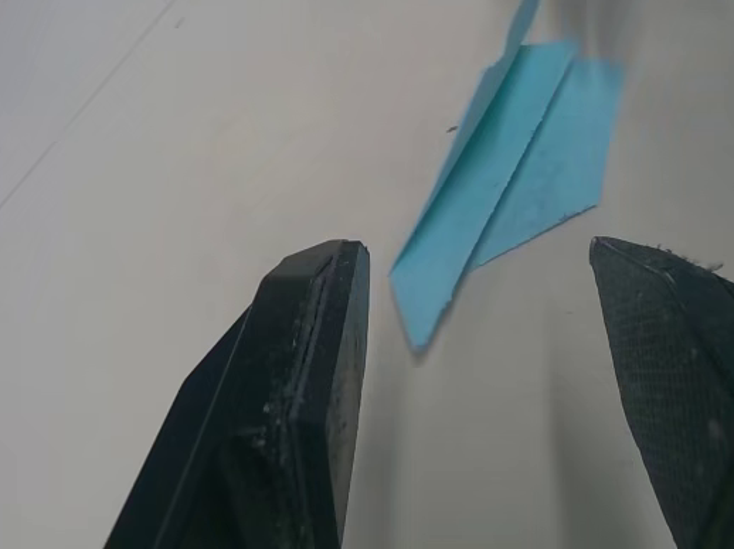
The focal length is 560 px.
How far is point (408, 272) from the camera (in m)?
0.17
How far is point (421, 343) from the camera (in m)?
0.16
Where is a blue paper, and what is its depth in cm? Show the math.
Position in the image: (559, 180)
Edge pixels: (523, 157), (599, 196)
Apparent size = √((599 - 523)² + (196 - 157)²) = 85 px
Real size ≈ 2.9 cm
Distance from the camera = focal length · real size / apparent size = 560 · 2.9 / 85 = 19.1 cm
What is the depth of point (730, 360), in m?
0.06
